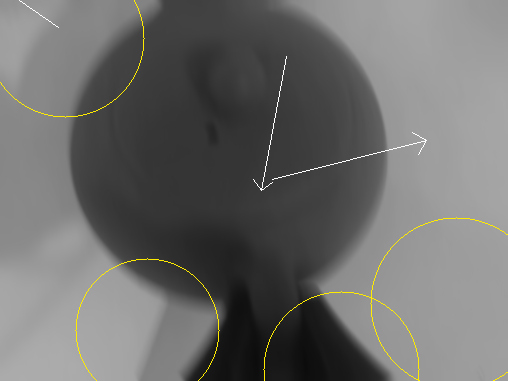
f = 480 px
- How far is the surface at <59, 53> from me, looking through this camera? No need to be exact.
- 8 inches from the camera.
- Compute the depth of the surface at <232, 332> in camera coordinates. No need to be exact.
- 4 inches or so.
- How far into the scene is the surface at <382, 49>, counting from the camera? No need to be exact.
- Somewhere near 13 inches.
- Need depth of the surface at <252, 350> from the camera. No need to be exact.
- Approximately 4 inches.
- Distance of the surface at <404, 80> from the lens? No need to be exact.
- I'd say 14 inches.
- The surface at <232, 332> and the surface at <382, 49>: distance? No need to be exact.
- 11 inches or so.
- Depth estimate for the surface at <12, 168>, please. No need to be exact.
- It's 8 inches away.
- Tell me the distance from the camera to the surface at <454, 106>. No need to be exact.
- Estimated at 14 inches.
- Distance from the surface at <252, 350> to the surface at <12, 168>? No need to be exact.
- Somewhere around 6 inches.
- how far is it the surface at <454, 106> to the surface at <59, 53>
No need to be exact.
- approx 11 inches
